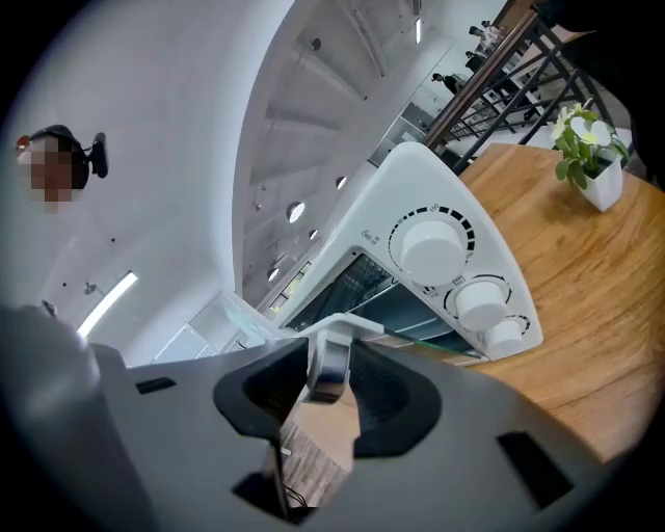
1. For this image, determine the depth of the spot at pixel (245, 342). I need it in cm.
Roughly 380.4 centimeters.
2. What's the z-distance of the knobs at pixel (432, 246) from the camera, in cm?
Roughly 7.9 centimeters.
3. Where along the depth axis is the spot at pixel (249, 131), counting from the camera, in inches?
Roughly 38.8 inches.
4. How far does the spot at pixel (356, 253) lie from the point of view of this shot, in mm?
Roughly 132 millimeters.
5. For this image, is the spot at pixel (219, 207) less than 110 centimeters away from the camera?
No.
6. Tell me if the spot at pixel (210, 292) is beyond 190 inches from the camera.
No.
